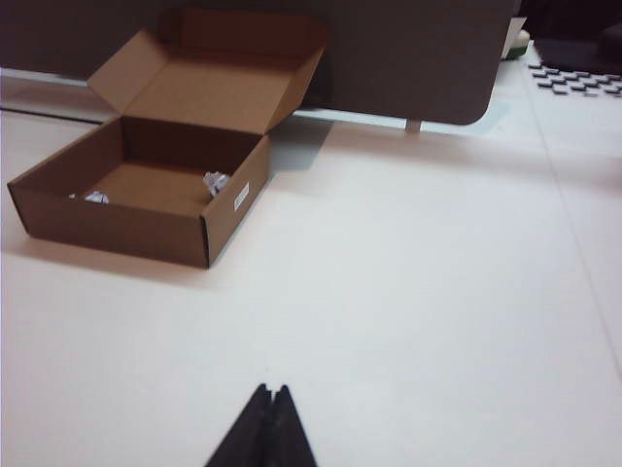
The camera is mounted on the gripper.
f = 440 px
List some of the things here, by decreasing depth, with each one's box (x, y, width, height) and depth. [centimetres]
black and white checkerboard: [528, 64, 94, 34]; 94.2 cm
brown cardboard box: [9, 9, 318, 259]; 56.6 cm

